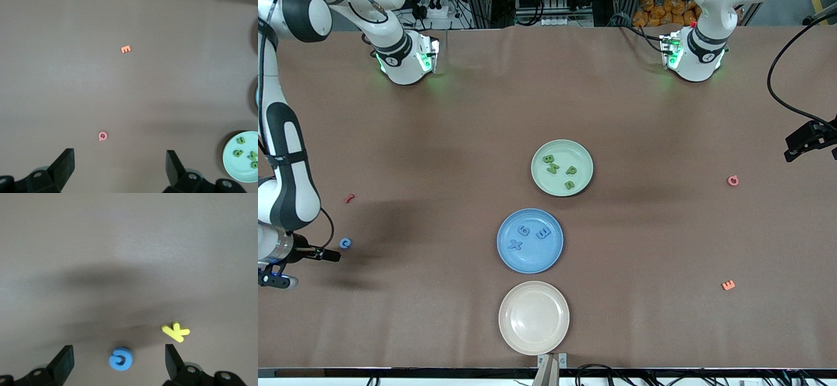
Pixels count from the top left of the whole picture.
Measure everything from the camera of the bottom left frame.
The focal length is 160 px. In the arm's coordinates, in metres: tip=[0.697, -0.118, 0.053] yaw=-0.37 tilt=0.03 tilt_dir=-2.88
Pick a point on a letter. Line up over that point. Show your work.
Letter: at (120, 358)
Spot straight below the gripper: (122, 328)
Gap right in the picture ≈ -0.004 m
Gap up in the picture ≈ -0.042 m
Picture right, in the arm's axes = (cos(yaw), sin(yaw)) = (cos(-0.37), sin(-0.37)) = (0.932, -0.362)
Picture up, in the arm's axes = (-sin(yaw), cos(yaw)) = (0.362, 0.932)
Move = gap right × picture right + gap up × picture up = -0.004 × (0.932, -0.362) + (-0.042) × (0.362, 0.932) = (-0.019, -0.038) m
Target = tip + move = (0.697, -0.118) + (-0.019, -0.038) = (0.678, -0.156) m
Distance to move = √((-0.019)² + (-0.038)²) = 0.042 m
Lined up to begin with (within 0.02 m)? 0.042 ≥ 0.02, so no
